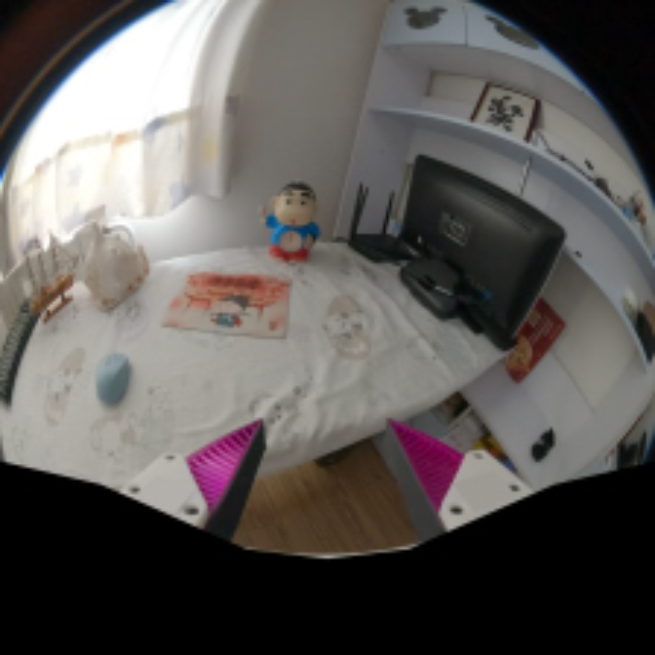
<question>The small pale blue mouse at <115, 378> and the cartoon figurine at <293, 217>: which is further from the camera?</question>
<answer>cartoon figurine</answer>
<question>How far back from the lens is the black monitor at <483, 235>? In mm, please.</question>
<answer>528</answer>
<question>For the white-covered table at <293, 381> and the point at <419, 235>, whose distance to the camera is larger?</question>
<answer>point at <419, 235></answer>
<question>the depth at the point at <197, 437>? In mm, please.</question>
<answer>301</answer>
<question>closer to camera: the point at <305, 513> or the point at <527, 451>?</question>
<answer>point at <527, 451></answer>
<question>Need depth of the point at <226, 179> from the camera. In mm, please.</question>
<answer>657</answer>
